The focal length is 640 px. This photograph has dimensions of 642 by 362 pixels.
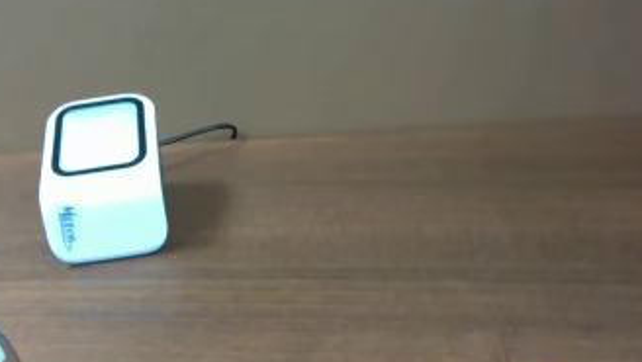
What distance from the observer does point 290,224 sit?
48.7cm

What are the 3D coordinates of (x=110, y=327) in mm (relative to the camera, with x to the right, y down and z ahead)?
(-133, 93, 387)

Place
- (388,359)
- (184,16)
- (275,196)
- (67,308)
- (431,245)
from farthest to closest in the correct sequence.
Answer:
1. (184,16)
2. (275,196)
3. (431,245)
4. (67,308)
5. (388,359)

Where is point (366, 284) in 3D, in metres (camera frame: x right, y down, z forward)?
(0.027, 0.066, 0.418)

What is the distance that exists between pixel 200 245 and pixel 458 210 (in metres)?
0.193

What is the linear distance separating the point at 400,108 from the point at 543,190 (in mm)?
157

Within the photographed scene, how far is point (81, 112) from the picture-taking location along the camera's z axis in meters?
0.489

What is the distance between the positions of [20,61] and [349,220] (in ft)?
1.204

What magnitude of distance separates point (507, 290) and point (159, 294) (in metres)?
0.220

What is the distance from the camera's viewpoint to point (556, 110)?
614 millimetres

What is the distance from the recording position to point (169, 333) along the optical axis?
1.254 ft

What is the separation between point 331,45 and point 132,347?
332mm

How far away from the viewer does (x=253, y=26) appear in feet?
1.890

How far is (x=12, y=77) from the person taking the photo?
601 mm

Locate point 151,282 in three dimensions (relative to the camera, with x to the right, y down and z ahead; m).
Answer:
(-0.117, 0.070, 0.428)

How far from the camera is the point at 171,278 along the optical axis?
431mm

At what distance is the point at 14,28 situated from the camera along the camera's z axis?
1.896 feet

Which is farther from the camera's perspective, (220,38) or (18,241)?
(220,38)

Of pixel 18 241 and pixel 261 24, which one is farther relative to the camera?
pixel 261 24

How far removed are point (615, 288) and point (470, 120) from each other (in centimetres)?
24.6

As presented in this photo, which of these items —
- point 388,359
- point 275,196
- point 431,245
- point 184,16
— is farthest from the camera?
point 184,16

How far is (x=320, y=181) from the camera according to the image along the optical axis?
545 millimetres

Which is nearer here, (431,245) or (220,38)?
(431,245)
